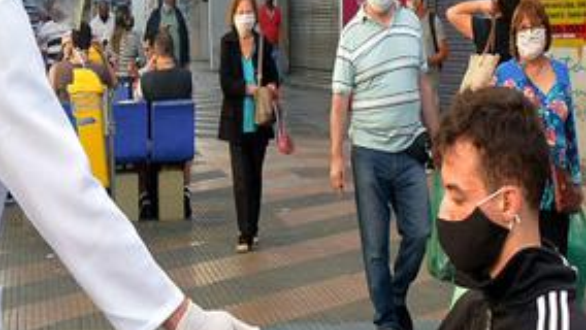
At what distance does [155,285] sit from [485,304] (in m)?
0.61

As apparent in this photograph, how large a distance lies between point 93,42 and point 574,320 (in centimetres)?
1275

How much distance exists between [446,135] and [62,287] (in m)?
7.28

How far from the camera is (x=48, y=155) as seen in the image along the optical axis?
9.08 ft

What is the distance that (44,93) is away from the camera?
2794 mm

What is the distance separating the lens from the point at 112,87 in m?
13.6

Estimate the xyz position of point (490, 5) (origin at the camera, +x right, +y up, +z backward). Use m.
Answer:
(1.29, 1.04, -9.93)

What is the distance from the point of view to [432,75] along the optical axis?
21226 millimetres

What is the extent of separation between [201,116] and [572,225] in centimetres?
2094

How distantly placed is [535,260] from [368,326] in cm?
580

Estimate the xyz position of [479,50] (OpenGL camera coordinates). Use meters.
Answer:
(1.46, 0.89, -11.89)

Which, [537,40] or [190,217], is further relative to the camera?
[190,217]

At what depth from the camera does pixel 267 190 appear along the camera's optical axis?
1480cm

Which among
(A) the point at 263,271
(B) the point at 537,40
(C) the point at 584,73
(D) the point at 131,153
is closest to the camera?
(B) the point at 537,40

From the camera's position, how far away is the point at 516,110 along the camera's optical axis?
8.96 ft

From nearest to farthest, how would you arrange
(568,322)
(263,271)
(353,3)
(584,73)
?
(568,322), (263,271), (584,73), (353,3)

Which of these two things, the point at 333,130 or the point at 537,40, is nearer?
the point at 537,40

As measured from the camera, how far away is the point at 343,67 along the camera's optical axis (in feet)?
26.0

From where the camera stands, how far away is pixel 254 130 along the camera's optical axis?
1135 centimetres

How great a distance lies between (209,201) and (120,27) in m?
5.49

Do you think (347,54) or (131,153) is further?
(131,153)

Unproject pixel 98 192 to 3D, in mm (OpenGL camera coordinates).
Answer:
(-364, -52, -2829)

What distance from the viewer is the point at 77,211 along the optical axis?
9.16 ft
